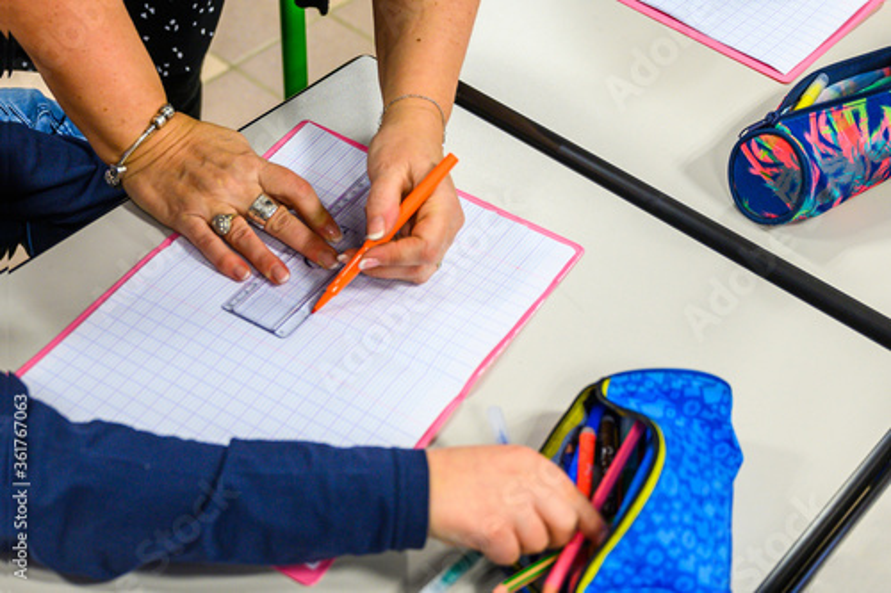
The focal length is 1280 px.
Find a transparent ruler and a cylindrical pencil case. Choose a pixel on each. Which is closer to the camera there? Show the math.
Transparent ruler: at (303, 273), depth ≈ 86.6 cm
Cylindrical pencil case: at (649, 485), depth ≈ 70.3 cm
Depths: 70.3 < 86.6
Closer to the camera: cylindrical pencil case
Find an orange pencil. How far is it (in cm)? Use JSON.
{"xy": [400, 221], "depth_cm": 86.2}
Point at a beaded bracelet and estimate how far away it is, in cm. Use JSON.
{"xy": [152, 129], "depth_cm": 90.6}
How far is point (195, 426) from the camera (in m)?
0.78
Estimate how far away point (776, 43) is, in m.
1.04
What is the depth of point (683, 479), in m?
0.72
